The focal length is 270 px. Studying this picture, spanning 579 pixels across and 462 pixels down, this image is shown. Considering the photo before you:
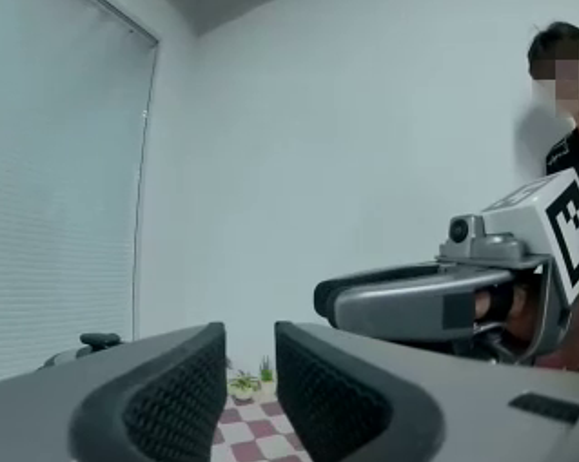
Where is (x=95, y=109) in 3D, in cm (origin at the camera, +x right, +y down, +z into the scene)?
(-75.9, -46.8, 84.0)

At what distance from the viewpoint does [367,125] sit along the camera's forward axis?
99.8 centimetres

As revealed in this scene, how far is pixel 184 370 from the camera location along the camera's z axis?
0.262 ft

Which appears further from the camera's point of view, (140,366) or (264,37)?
(264,37)

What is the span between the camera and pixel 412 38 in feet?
3.08

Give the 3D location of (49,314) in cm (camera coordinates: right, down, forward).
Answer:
(-75.9, 30.3, 68.3)

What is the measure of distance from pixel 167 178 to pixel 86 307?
67.4cm

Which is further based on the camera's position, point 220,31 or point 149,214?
point 220,31

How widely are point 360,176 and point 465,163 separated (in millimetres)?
373

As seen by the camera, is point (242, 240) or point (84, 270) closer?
point (84, 270)

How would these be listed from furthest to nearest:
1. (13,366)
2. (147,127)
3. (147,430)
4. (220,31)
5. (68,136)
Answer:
(220,31), (147,127), (68,136), (13,366), (147,430)

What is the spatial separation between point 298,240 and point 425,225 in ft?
1.51

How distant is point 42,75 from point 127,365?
112.8 centimetres

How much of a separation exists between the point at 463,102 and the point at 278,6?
1077mm

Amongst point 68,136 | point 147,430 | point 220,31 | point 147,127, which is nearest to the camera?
point 147,430

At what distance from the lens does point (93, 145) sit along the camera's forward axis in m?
0.84

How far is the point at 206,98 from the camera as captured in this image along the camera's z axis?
51.48 inches

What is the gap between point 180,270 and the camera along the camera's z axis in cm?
124.5

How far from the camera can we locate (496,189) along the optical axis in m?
0.82

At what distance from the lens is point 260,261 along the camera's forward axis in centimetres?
111.9

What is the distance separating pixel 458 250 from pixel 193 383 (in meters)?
0.20

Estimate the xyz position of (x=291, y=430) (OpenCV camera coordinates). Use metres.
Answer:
(0.019, 0.517, 0.646)

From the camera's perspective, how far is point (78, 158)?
2.595 feet
